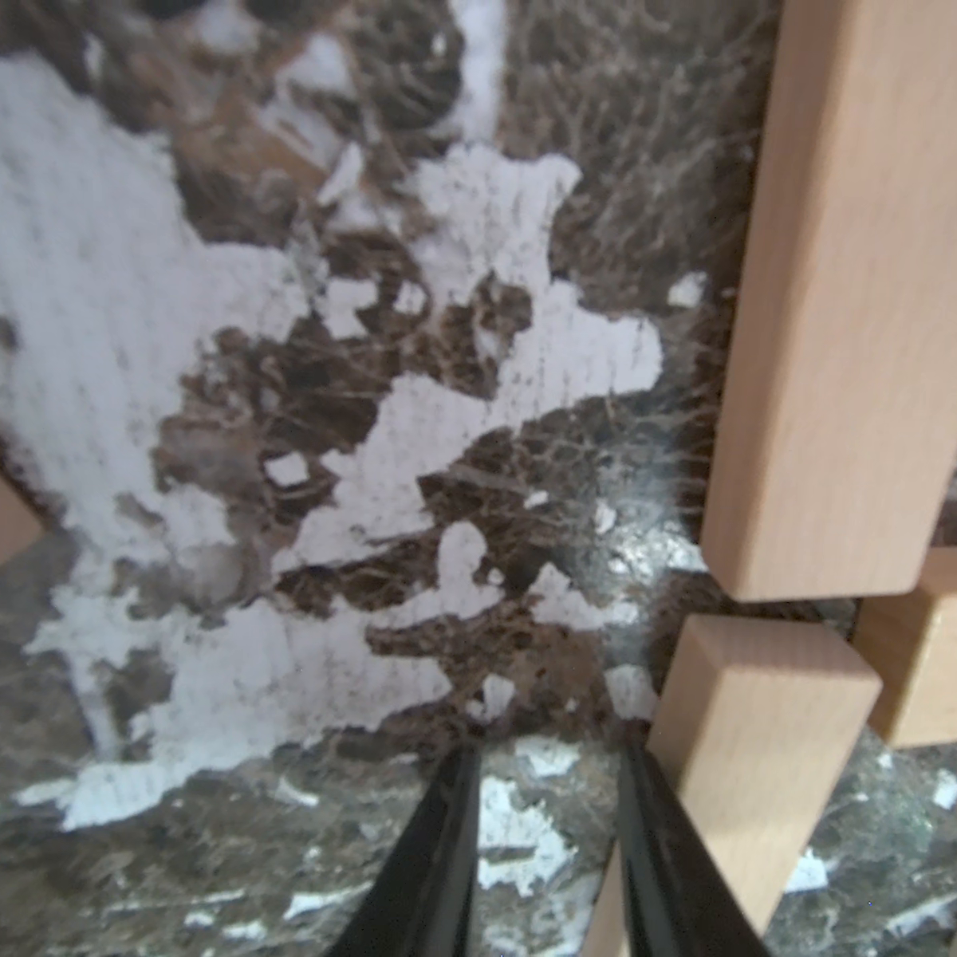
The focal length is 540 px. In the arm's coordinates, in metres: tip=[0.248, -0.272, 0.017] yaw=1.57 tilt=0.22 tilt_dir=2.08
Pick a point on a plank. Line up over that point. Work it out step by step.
Plank: at (768, 695)
Going straight down, the gripper lands at: (547, 756)
Gap right in the picture ≈ 0.032 m
Gap up in the picture ≈ 0.022 m
Picture right, in the arm's axes = (cos(yaw), sin(yaw)) = (cos(1.57), sin(1.57)) = (0.001, 1.000)
Picture up, in the arm's axes = (-sin(yaw), cos(yaw)) = (-1.000, 0.001)
Move = gap right · picture right + gap up · picture up = 0.032 · (0.001, 1.000) + 0.022 · (-1.000, 0.001) = (-0.022, 0.032) m
Target = tip + move = (0.248, -0.272) + (-0.022, 0.032) = (0.226, -0.240) m
Length of the move = √((-0.022)² + 0.032²) = 0.039 m
Already lined up (within 0.02 m)? 0.039 ≥ 0.02, so no
